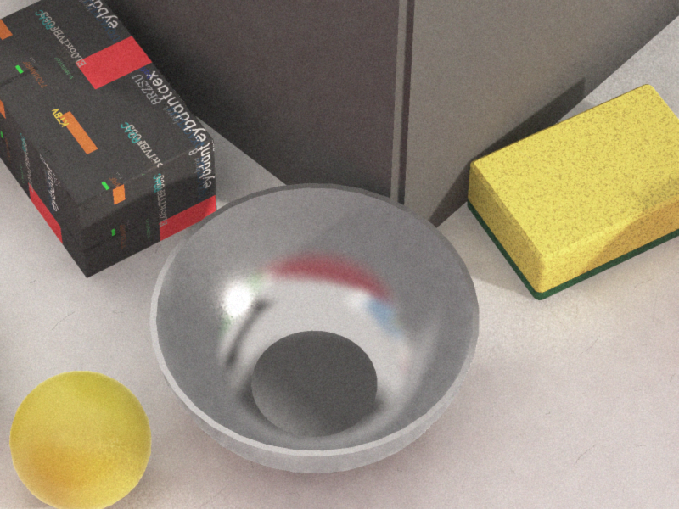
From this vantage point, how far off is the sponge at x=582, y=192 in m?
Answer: It's about 1.34 m away.
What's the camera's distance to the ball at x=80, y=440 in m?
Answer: Roughly 1.22 m from the viewpoint.
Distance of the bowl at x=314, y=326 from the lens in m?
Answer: 1.33 m or so.
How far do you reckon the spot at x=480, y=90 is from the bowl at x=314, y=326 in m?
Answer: The distance is about 0.14 m.
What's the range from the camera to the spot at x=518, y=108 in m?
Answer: I'd say 1.36 m.
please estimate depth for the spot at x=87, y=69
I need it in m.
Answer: 1.35 m from the camera.
